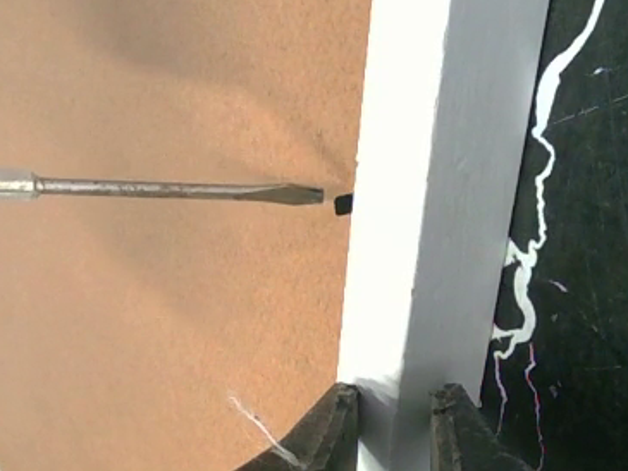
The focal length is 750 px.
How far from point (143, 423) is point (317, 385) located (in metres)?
0.116

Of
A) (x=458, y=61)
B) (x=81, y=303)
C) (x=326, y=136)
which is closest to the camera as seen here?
(x=458, y=61)

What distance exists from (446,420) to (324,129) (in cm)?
7.4

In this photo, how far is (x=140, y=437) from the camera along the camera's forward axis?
0.913ft

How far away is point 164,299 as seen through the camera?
0.242 m

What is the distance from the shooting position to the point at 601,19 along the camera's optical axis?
0.122m

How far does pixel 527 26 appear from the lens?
0.419ft

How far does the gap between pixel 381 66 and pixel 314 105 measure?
3.8cm

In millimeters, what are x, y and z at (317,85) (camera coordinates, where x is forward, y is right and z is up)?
(164, 1, 32)

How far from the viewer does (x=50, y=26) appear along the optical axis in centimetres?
27.9

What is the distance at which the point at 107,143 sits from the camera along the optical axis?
25.6 centimetres

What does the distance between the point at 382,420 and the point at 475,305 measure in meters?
0.029

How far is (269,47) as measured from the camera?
0.576 feet

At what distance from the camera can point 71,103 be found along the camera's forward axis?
27.5cm

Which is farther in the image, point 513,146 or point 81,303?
point 81,303

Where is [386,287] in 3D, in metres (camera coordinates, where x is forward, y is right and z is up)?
(0.136, 0.014, -0.010)

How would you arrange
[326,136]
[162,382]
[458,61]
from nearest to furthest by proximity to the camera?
[458,61]
[326,136]
[162,382]

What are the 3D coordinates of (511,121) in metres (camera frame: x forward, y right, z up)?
(0.132, 0.036, 0.021)

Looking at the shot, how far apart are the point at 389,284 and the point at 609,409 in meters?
0.046

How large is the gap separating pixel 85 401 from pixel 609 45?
0.266m

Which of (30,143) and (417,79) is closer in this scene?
(417,79)

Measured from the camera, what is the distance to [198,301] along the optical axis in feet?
0.733

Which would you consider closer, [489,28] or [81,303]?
[489,28]
